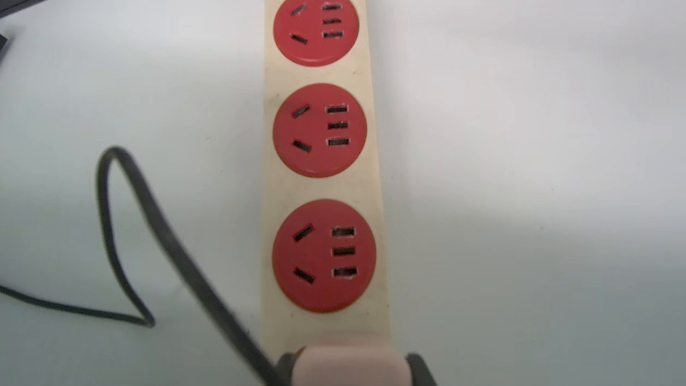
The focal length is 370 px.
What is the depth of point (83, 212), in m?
0.17
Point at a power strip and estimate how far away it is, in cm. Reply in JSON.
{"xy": [327, 300], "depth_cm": 12.5}
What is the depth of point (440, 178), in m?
0.17
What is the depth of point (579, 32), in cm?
18.6
